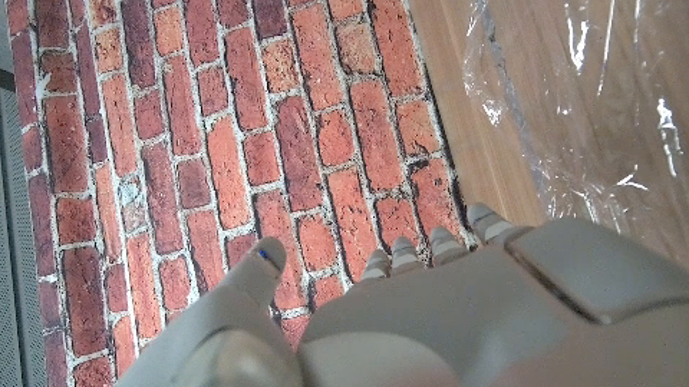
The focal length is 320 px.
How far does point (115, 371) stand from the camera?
60.8 cm

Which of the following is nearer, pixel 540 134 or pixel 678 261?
pixel 678 261

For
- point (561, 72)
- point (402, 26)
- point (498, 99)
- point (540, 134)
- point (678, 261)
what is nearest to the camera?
point (678, 261)

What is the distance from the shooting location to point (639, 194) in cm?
14.5

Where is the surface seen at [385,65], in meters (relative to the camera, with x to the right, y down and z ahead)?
(0.071, -0.201, 0.544)

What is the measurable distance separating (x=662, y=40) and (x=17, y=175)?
1.768 metres

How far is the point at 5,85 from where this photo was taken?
1.325m

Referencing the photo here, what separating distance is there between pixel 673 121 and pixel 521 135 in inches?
5.20

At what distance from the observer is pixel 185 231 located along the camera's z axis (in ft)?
1.908

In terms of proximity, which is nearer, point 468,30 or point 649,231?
point 649,231

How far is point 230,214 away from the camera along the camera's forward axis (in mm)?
566

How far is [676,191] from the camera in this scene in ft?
0.413

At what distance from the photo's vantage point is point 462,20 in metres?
0.314

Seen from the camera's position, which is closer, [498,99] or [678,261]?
[678,261]

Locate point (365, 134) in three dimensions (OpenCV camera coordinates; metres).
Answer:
(0.036, -0.092, 0.538)

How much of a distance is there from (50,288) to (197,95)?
0.428 m

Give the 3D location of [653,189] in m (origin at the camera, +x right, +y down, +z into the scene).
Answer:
(0.138, -0.001, 0.137)

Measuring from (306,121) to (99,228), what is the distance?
0.456 m

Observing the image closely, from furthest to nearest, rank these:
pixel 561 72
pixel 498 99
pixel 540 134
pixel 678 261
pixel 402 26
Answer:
pixel 402 26 > pixel 498 99 > pixel 540 134 > pixel 561 72 > pixel 678 261

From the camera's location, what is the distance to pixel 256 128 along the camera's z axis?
0.571m

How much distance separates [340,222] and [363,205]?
0.152 feet

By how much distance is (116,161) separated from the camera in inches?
24.67

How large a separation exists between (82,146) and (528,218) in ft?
2.615
